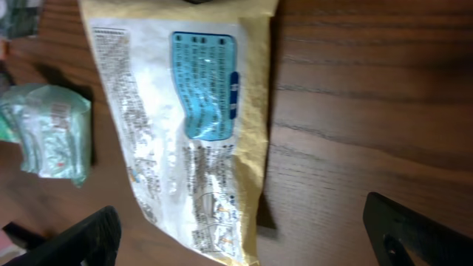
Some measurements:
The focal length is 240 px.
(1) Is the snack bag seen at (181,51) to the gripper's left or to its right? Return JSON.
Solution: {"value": "left"}
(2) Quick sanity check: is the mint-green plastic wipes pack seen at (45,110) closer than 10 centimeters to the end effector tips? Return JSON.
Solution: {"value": false}
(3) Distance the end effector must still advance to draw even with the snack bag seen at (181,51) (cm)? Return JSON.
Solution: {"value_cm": 5.0}
